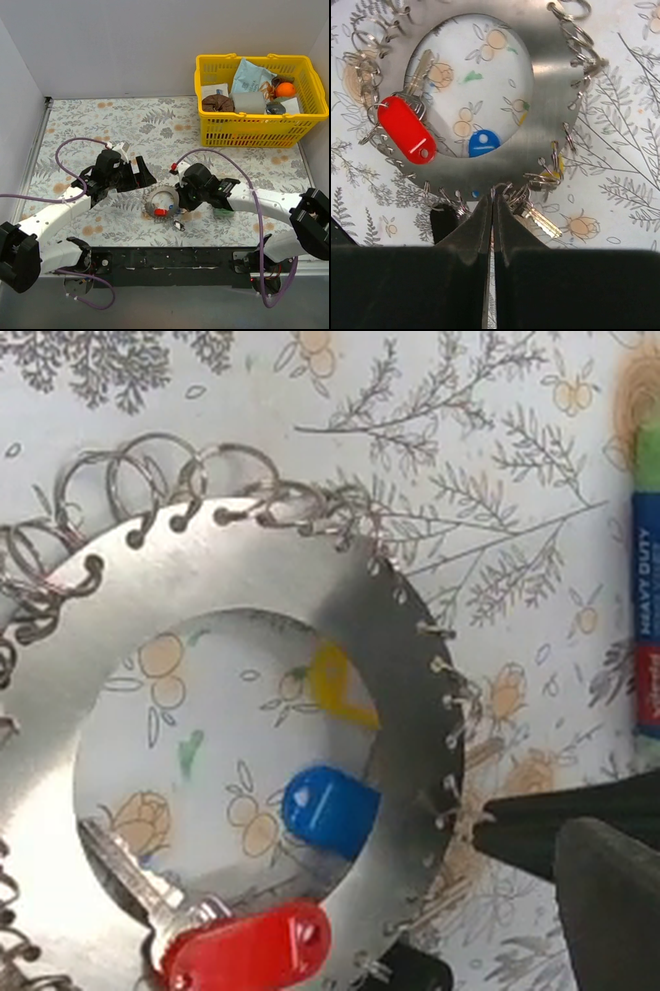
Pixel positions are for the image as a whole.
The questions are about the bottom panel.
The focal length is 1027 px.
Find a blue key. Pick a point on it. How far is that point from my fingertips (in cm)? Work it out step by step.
Where the fingertips would meet: pixel (254, 842), depth ≈ 14.9 cm
Blue key: pixel (332, 810), depth ≈ 28.8 cm
Ahead = object depth - fingertip depth = 28.8 - 14.9 = 13.9 cm
Right of the fingertips ≈ 2.1 cm
Down from the fingertips ≈ 0.8 cm
Distance = sqrt(ahead^2 + right^2 + down^2) = sqrt(13.9^2 + 2.1^2 + 0.8^2) = 14.1 cm
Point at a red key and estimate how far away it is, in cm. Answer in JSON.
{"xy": [246, 953], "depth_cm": 26.3}
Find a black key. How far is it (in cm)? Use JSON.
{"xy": [403, 987], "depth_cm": 31.9}
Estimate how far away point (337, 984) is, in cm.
29.9
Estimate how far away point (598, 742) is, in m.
0.373
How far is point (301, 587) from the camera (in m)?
0.268
